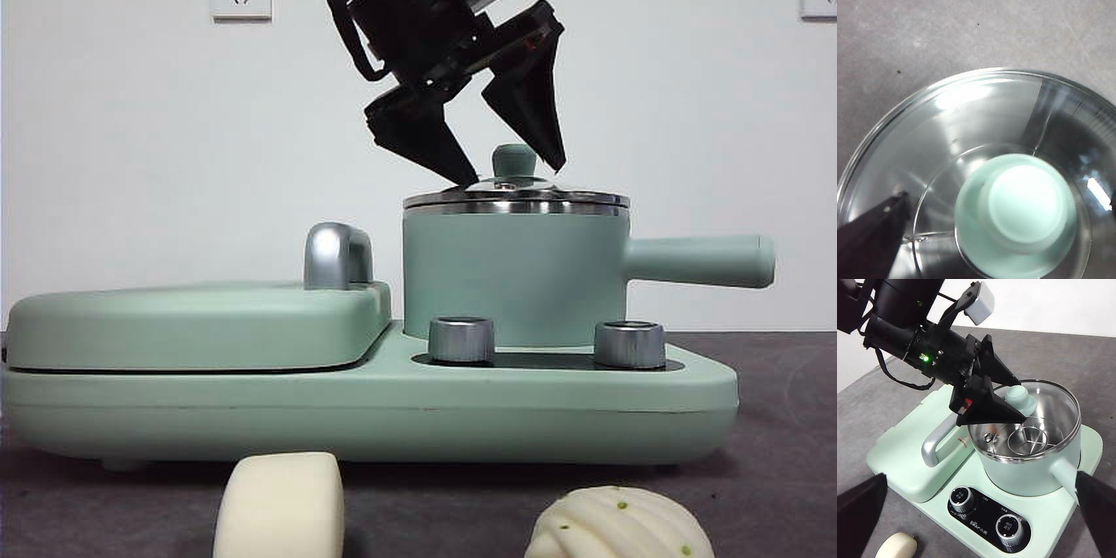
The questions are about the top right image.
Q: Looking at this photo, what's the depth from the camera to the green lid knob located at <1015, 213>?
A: 104mm
